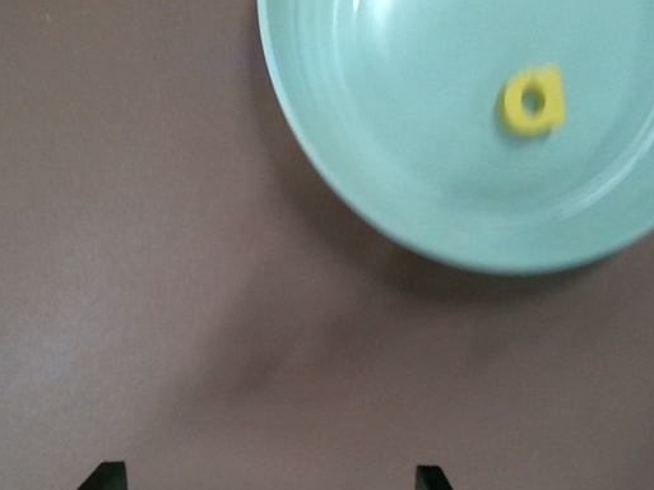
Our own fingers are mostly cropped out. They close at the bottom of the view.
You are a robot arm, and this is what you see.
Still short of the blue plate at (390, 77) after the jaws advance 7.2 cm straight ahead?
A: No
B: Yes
A
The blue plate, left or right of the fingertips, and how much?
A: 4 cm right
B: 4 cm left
A
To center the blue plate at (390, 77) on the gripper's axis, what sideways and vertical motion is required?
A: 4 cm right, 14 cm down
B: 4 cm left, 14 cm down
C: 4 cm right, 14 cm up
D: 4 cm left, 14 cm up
C
